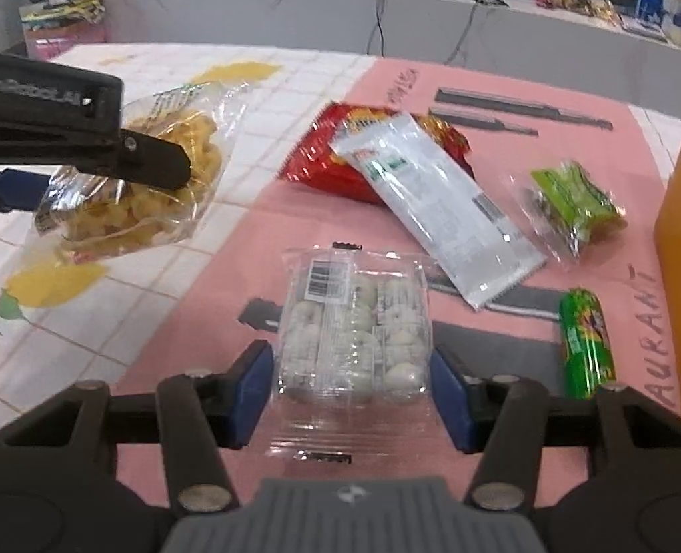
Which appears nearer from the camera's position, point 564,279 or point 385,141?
point 564,279

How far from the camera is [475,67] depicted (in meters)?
1.38

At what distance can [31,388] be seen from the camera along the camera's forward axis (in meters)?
0.20

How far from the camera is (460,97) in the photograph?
440 mm

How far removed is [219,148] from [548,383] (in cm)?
17.9

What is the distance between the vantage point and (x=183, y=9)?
1545 millimetres

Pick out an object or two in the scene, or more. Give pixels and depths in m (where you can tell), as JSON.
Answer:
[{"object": "green-filled clear bag", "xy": [573, 199]}, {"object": "red snack bag", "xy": [321, 159], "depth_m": 0.307}, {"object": "white packet", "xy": [427, 205], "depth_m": 0.269}, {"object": "green sausage stick", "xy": [583, 342], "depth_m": 0.199}, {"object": "pink mat", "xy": [241, 267], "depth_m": 0.267}]

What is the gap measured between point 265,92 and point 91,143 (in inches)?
13.70

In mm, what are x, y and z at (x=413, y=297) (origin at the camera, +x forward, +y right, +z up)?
(146, 21, -6)

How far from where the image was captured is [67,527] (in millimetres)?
49

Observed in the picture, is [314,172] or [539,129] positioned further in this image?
[539,129]

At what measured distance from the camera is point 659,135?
0.40 metres

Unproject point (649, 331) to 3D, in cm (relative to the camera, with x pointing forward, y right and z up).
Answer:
(22.5, 16.1, -3.2)

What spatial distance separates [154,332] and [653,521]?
225mm

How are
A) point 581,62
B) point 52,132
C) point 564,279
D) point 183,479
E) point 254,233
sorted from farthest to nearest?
1. point 581,62
2. point 254,233
3. point 564,279
4. point 52,132
5. point 183,479

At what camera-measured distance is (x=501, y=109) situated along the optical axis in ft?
1.38

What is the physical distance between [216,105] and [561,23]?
135.8 centimetres

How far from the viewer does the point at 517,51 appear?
4.271 ft
